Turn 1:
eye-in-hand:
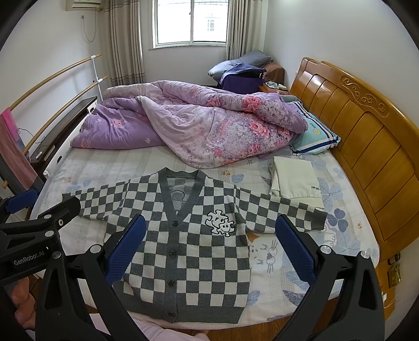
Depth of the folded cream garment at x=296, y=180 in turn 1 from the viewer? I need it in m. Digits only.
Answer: 0.74
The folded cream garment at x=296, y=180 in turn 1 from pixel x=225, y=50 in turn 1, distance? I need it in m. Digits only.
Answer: 2.92
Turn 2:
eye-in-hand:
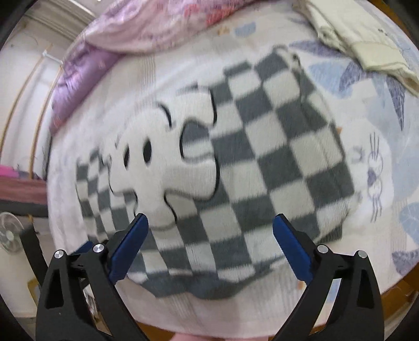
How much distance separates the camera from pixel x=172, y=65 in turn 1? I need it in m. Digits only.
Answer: 2.65
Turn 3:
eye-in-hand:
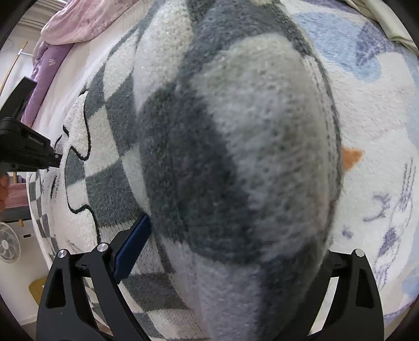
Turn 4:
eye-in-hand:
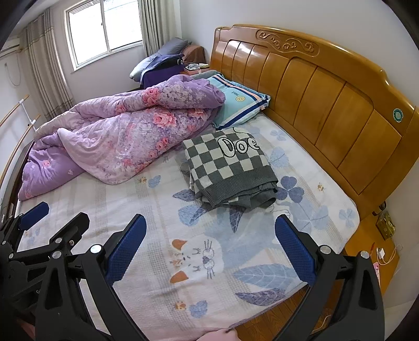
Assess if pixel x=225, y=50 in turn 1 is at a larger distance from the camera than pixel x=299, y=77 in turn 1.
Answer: yes
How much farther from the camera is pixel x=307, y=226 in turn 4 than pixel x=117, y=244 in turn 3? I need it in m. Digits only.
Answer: 0.45
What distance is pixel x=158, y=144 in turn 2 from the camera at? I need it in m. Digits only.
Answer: 0.24
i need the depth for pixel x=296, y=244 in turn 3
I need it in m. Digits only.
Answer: 0.05
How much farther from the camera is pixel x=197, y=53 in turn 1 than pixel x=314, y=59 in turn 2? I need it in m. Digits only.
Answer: 2.36
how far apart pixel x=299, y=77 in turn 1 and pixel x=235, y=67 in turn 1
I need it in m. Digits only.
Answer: 0.98
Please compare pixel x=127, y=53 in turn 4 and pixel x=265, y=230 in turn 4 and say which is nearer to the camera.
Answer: pixel x=265, y=230 in turn 4
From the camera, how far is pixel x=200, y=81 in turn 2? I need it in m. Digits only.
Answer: 0.22
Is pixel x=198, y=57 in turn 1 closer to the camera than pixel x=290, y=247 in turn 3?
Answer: no
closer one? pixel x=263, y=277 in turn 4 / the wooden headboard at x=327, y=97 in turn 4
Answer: pixel x=263, y=277 in turn 4
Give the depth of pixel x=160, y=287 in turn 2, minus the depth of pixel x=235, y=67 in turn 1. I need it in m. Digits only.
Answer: -1.76
